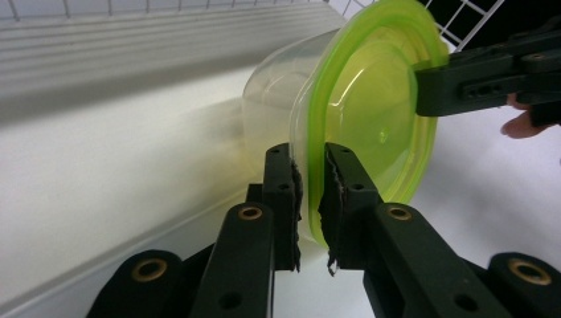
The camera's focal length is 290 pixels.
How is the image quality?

The photo is a little soft and grainy, but the main objects are clear.

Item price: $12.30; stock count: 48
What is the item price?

The item price is $12.30.

Is pixel (480, 167) or pixel (160, 269) the nearer one? Reply in plain English.

The nearer one is pixel (160, 269).

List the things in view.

Clear container, lime-green lid, black grippers, white wire rack, fingertips

Taking depth into account, what's the distance between pixel (7, 206) and the lime-green lid at pixel (369, 100)? Reply in plain English.

Around 6.1 inches.

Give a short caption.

Gripper holding a green-lidded plastic container

Would you say the lime-green lid at pixel (369, 100) lies more than 3 inches from where the camera is? Return a boolean.

true

At what distance from the camera does pixel (107, 198) appear? Reply in plain English.

Approximately 5.0 inches.

